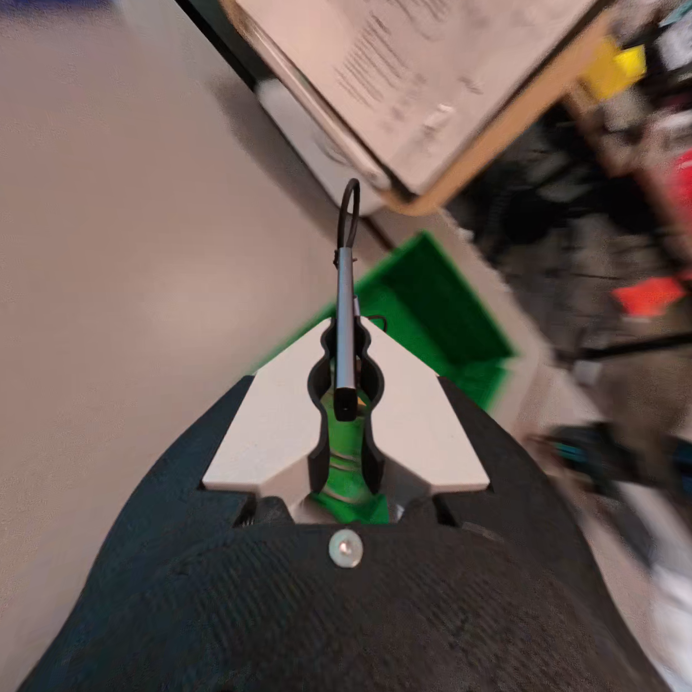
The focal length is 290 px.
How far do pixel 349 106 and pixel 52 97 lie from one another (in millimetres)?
307

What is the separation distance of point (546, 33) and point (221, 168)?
354 mm

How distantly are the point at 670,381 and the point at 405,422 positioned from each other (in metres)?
3.945

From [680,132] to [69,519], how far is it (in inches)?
92.50

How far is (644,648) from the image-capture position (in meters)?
0.549

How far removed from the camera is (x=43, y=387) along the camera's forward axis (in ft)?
0.799

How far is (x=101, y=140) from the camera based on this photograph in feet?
1.019

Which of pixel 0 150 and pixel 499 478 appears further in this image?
pixel 0 150

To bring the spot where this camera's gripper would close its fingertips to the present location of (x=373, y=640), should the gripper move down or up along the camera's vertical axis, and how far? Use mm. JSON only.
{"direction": "down", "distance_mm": 55}

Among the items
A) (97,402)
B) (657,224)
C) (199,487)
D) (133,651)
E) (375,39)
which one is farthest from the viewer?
(657,224)

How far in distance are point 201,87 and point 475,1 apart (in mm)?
330

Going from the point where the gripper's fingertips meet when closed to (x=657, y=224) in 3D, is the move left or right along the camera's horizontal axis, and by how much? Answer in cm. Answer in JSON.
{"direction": "right", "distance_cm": 131.3}

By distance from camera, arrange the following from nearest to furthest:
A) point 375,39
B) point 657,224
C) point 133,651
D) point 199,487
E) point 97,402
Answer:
point 133,651, point 199,487, point 97,402, point 375,39, point 657,224

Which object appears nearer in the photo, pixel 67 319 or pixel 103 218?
pixel 67 319

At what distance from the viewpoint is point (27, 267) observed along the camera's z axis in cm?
25.8

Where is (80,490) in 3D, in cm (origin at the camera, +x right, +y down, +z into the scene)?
(-21.8, 11.9, 23.9)

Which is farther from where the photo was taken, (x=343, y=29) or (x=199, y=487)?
(x=343, y=29)

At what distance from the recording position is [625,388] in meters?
2.259

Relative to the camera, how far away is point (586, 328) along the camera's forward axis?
2174 millimetres

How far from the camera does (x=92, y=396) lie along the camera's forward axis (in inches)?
10.08

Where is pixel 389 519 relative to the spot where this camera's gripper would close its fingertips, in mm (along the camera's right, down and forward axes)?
(43, 184, 131)

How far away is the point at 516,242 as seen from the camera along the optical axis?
1.917 metres

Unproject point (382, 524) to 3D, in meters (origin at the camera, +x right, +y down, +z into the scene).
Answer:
(0.007, 0.033, 0.053)

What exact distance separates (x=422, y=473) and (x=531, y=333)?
0.635 m

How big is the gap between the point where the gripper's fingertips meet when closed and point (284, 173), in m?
0.351

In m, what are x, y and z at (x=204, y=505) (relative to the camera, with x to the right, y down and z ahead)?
(-0.029, 0.033, 0.059)

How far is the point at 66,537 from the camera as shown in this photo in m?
0.229
